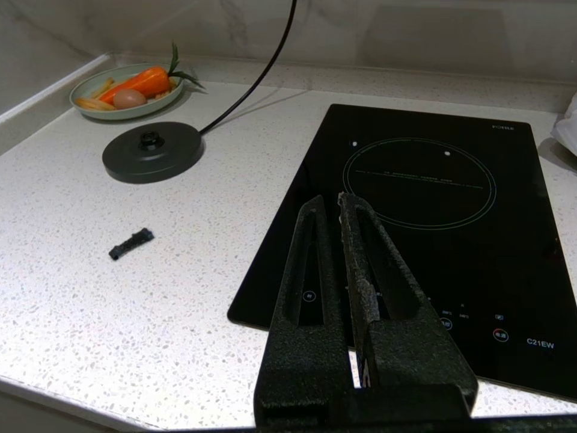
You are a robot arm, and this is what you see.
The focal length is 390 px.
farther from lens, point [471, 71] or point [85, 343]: Point [471, 71]
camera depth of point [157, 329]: 0.37m
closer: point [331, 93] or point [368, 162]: Point [368, 162]
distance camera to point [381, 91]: 0.66m
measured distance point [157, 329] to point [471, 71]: 0.59m
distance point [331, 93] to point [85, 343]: 0.54m
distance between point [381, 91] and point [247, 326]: 0.48m
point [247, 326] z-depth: 0.36m
